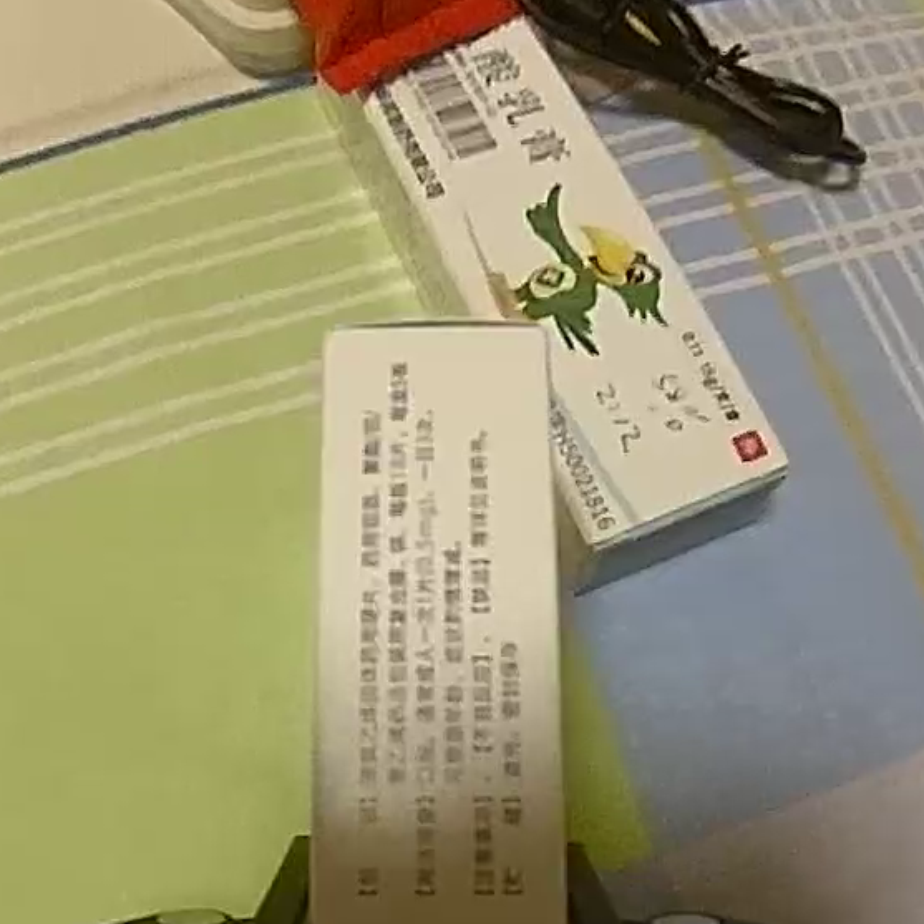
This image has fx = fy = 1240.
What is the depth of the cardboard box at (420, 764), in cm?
12.2
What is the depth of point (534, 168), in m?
0.219
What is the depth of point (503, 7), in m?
0.229
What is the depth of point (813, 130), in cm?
24.3
